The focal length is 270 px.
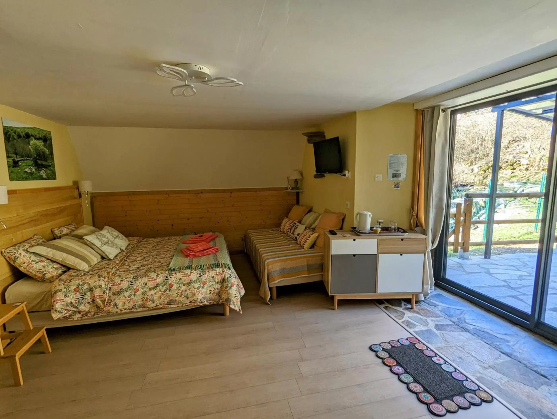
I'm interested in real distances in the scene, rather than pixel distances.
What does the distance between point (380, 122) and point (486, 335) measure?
2.49 meters

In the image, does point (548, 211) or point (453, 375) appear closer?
point (453, 375)

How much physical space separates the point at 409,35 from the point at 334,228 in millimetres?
2439

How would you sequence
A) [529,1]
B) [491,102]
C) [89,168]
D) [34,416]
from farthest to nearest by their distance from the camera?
1. [89,168]
2. [491,102]
3. [34,416]
4. [529,1]

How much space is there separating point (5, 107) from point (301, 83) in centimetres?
308

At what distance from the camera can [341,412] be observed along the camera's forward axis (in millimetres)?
1775

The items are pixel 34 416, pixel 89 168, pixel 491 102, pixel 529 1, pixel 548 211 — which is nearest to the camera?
pixel 529 1

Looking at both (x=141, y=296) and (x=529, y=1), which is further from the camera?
(x=141, y=296)

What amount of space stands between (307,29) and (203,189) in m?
4.09

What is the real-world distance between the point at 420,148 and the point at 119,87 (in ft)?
10.7

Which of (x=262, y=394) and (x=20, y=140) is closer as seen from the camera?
(x=262, y=394)

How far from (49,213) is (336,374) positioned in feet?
12.3

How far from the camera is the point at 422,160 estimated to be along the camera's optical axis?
3.36 metres

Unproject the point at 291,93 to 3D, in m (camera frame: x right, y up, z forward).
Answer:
(0.12, 1.10, 2.63)

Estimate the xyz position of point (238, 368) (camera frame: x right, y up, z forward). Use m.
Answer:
(-0.33, -1.28, 2.20)

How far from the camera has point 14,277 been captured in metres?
2.73

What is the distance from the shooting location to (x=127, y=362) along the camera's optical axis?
7.53 ft

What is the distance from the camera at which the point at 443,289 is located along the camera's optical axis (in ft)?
11.8

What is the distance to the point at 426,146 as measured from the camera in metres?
3.30

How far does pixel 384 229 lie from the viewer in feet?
10.8

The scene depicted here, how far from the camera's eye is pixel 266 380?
2059mm

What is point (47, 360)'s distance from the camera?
2.33 metres

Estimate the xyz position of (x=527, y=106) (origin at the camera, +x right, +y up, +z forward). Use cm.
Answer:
(246, 102, 275)
